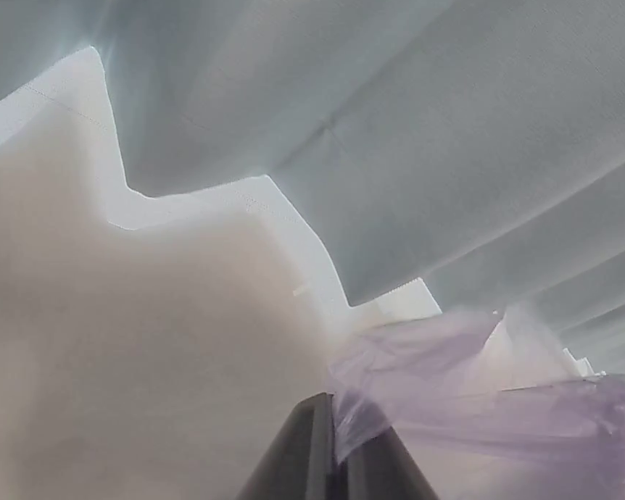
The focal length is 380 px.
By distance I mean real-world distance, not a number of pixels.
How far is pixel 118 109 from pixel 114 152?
0.143ft

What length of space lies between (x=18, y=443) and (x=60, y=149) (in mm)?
209

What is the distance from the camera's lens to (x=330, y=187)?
0.986 feet

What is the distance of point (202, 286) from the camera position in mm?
301

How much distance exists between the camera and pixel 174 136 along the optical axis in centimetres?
22.9

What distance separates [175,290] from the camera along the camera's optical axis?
0.283m

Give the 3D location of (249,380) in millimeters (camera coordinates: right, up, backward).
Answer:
(-51, -104, -294)

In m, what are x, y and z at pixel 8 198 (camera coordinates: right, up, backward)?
(-0.212, 0.030, -0.219)

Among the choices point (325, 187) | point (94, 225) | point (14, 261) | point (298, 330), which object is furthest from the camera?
point (298, 330)

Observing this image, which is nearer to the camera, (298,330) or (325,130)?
(325,130)

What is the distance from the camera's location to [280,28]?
6.72 inches

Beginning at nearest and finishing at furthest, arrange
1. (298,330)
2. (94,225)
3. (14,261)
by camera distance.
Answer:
(14,261), (94,225), (298,330)

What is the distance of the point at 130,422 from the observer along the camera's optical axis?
220 millimetres

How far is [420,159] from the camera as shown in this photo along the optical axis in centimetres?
25.1

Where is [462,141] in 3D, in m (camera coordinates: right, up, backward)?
(0.100, 0.071, -0.232)

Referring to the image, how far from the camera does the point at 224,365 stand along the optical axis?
28.6 centimetres

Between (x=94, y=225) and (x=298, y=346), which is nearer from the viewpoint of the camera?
(x=94, y=225)

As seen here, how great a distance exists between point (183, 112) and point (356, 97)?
0.125 m

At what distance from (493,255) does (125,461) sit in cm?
37.5

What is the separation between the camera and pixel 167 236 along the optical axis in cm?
29.7

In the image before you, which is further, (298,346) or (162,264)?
(298,346)

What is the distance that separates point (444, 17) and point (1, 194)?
0.324 meters

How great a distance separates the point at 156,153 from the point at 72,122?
10.7 centimetres
